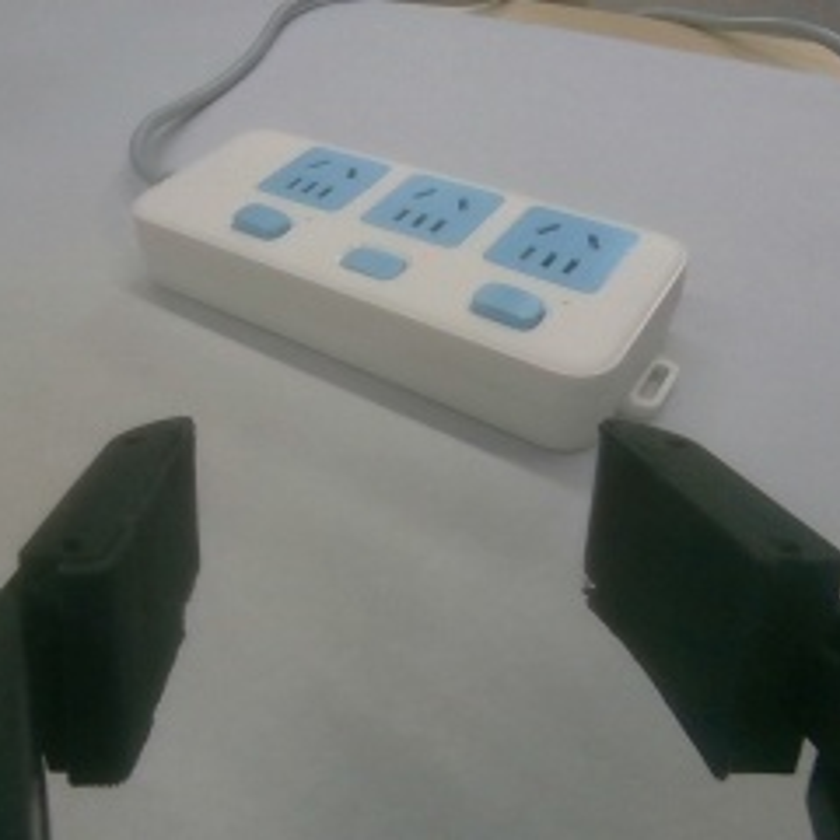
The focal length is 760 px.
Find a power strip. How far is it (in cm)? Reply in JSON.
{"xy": [411, 278], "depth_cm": 21.2}
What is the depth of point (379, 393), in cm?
22.2
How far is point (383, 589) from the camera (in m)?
0.178
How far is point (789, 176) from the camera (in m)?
0.288
